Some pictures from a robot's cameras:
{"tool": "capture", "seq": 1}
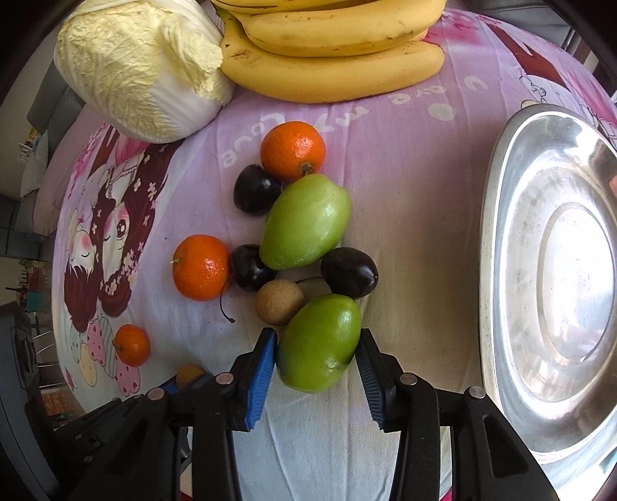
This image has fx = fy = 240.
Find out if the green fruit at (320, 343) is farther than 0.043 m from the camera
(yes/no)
Yes
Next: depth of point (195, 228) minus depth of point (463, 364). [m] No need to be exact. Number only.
0.05
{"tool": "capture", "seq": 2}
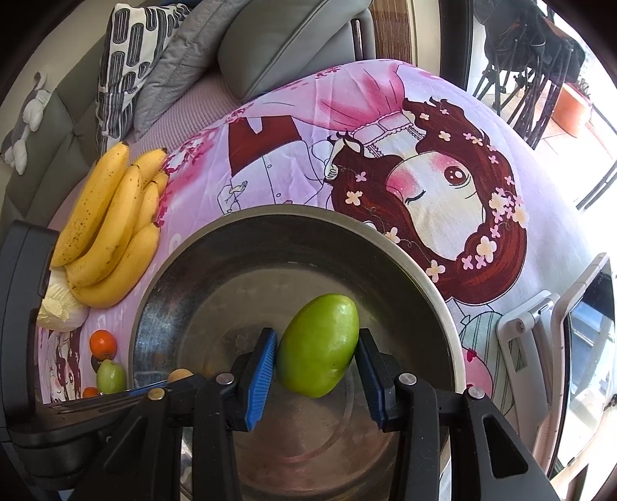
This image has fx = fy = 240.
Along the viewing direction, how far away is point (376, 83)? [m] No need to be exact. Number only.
0.21
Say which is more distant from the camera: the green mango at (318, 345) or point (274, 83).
point (274, 83)
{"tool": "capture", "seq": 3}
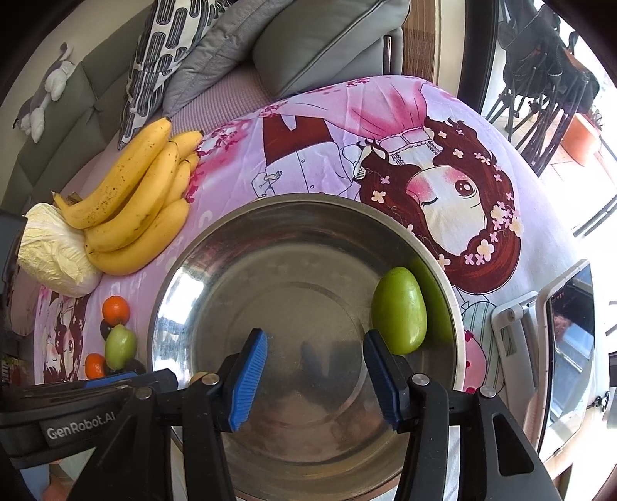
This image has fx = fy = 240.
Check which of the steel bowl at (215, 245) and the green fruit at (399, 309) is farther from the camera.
steel bowl
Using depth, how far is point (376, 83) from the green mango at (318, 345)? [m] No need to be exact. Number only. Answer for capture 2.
0.29
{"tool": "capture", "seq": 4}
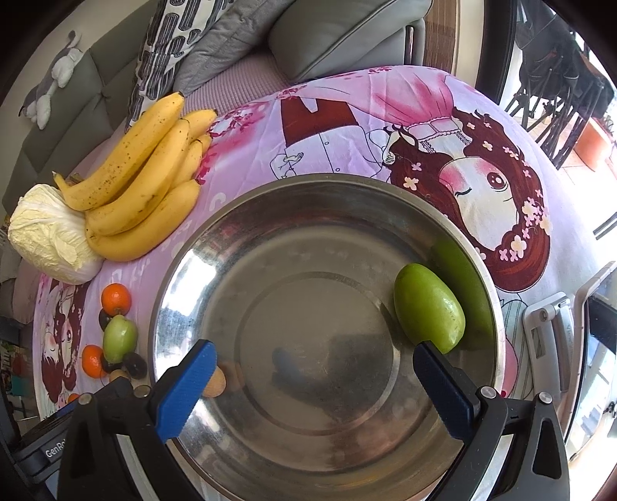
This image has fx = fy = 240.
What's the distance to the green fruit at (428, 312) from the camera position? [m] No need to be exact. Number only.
0.11
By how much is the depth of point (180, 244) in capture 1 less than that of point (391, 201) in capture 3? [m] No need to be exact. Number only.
0.06
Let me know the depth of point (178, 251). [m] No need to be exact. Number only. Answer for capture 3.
0.22
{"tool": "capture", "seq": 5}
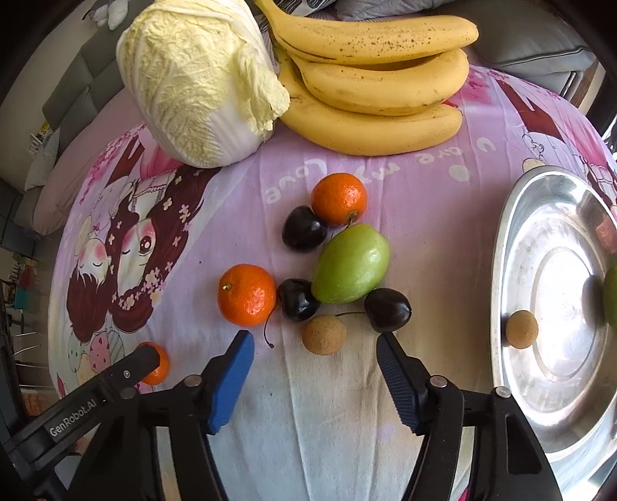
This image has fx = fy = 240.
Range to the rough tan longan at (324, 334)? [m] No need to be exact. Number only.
0.13
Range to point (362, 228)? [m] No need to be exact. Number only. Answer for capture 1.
0.12
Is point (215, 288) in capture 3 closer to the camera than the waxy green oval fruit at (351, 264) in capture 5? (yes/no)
No
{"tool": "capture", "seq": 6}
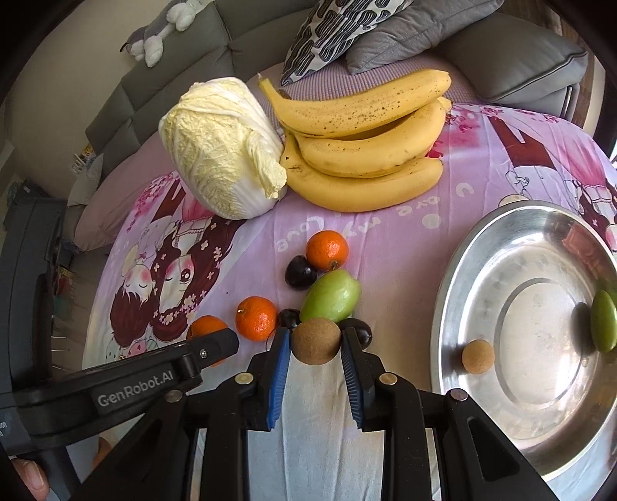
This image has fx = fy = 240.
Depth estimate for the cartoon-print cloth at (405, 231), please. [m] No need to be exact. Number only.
0.21
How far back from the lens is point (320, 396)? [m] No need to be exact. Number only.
0.17
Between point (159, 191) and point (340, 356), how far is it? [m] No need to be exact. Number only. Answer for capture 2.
0.29
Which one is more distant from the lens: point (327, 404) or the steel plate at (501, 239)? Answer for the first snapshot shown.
point (327, 404)
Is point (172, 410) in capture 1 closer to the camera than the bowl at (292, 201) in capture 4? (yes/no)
Yes
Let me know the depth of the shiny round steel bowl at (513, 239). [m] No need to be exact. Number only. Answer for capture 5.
0.13
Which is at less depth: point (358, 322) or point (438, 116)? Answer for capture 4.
point (358, 322)
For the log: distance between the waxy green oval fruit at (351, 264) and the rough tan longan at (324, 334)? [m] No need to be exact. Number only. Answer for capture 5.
0.04
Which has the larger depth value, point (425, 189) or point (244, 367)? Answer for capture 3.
point (425, 189)
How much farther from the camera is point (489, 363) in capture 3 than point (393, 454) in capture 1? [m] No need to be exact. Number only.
0.03
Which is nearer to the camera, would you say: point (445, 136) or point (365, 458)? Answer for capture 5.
point (365, 458)
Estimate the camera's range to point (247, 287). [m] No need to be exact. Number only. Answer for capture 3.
0.19
